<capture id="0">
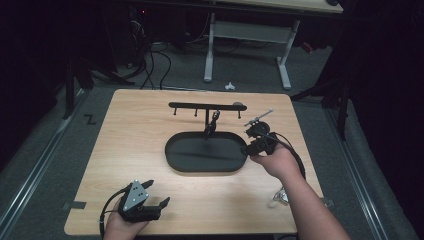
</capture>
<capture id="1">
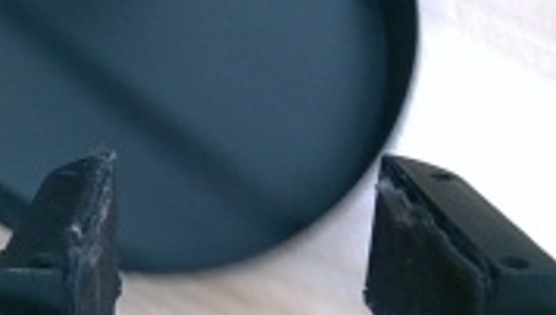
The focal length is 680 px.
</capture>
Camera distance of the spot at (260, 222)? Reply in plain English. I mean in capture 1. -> 0.223 m.
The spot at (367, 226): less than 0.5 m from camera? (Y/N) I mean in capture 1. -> Y
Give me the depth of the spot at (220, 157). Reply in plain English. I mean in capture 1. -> About 0.225 m from the camera.
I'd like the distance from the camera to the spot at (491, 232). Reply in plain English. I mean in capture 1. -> It's about 0.083 m away.
